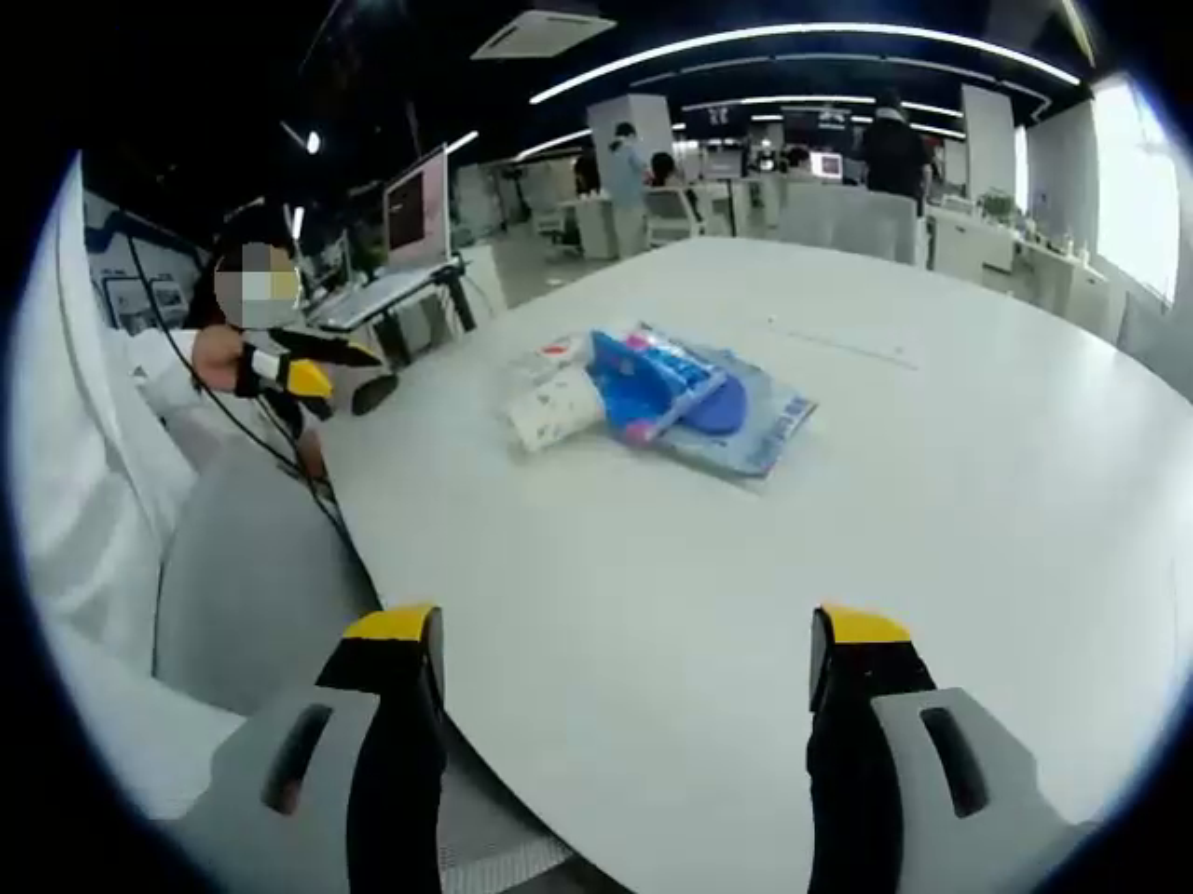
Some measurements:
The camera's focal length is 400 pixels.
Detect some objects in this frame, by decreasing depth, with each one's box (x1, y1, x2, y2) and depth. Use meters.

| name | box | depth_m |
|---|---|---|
| computer monitor | [703, 147, 742, 179] | 2.866 |
| gray chair | [645, 188, 703, 248] | 2.592 |
| computer monitor | [811, 153, 843, 183] | 2.388 |
| gray chair | [779, 183, 917, 264] | 0.944 |
| laptop | [309, 147, 453, 333] | 0.653 |
| computer monitor | [382, 147, 451, 270] | 0.650 |
| blue plastic package | [587, 324, 727, 445] | 0.374 |
| white paper cup | [507, 367, 604, 453] | 0.362 |

